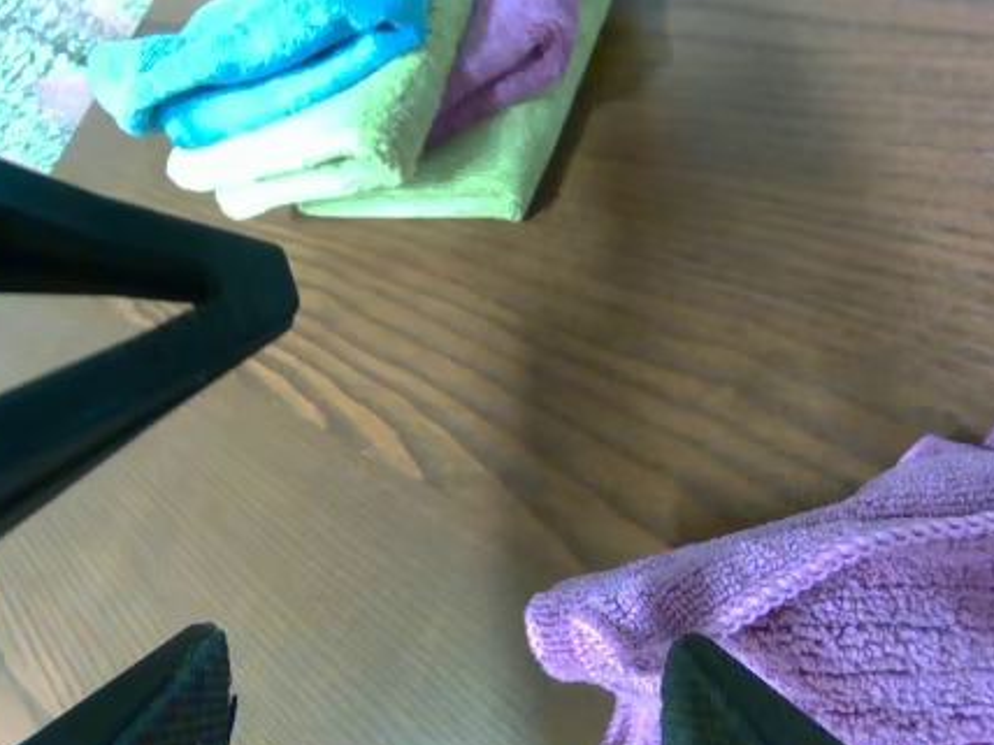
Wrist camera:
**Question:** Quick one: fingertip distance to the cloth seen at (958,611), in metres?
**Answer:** ~0.116 metres

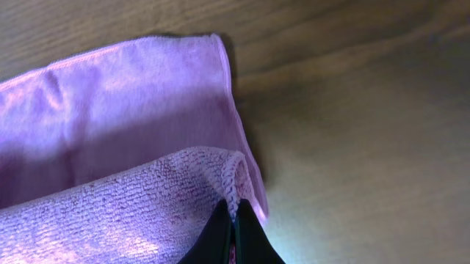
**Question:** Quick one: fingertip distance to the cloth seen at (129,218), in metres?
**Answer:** ~0.069 metres

